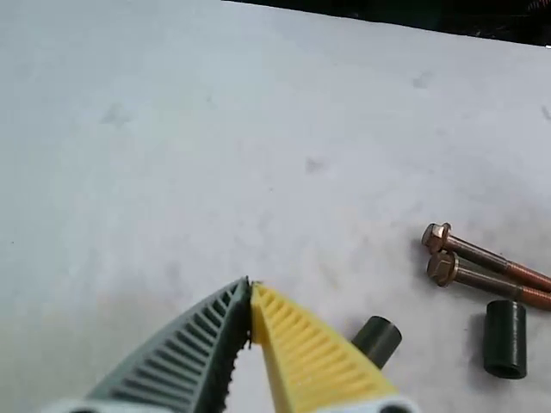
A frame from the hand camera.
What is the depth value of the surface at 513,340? 0.188 m
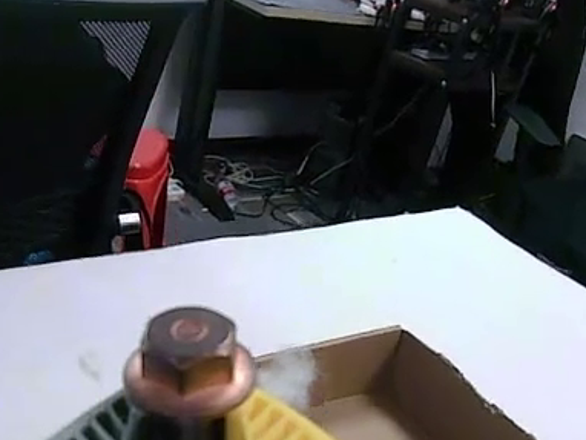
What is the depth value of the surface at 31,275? 0.499 m
